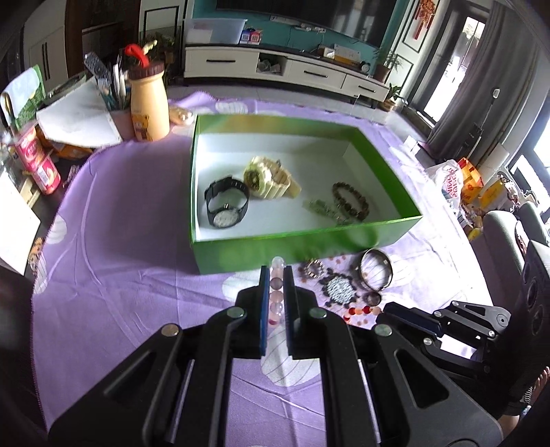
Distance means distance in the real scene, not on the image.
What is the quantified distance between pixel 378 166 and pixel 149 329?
0.376m

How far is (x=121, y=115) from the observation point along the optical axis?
0.265 meters

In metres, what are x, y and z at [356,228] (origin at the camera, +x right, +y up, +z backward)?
(0.080, -0.010, -0.195)

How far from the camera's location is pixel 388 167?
282mm

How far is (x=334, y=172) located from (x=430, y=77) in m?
3.015

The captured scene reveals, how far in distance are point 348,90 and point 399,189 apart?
6.494 feet

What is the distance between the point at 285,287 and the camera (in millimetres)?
99

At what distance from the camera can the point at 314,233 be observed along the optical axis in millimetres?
182

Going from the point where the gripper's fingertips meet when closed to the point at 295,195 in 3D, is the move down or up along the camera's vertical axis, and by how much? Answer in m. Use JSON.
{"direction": "up", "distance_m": 0.066}

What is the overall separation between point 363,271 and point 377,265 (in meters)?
0.029

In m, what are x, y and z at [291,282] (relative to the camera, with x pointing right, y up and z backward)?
(0.008, -0.032, -0.102)

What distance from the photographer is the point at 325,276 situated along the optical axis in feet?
0.778

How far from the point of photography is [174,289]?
190 mm

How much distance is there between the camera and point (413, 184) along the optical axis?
0.408 meters

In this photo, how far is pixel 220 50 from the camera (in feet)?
4.027

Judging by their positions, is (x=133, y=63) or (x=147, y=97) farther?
(x=133, y=63)

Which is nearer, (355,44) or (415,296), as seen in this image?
(415,296)

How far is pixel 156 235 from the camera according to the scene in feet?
0.720

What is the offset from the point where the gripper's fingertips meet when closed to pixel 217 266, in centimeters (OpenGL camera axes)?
(-5.5, -1.2, -6.6)

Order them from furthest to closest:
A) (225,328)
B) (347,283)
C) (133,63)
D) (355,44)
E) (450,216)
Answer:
1. (355,44)
2. (133,63)
3. (450,216)
4. (347,283)
5. (225,328)

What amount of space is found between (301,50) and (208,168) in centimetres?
198.1

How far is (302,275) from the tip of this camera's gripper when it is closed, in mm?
112

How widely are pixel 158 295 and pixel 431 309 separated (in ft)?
1.193

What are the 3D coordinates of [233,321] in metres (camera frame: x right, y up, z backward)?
(-0.016, -0.040, -0.074)

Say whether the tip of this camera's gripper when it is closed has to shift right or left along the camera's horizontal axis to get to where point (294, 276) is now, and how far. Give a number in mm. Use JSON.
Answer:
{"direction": "right", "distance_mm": 22}

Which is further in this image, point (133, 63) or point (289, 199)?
point (133, 63)

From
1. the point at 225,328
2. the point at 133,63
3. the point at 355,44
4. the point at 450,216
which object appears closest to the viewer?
the point at 225,328
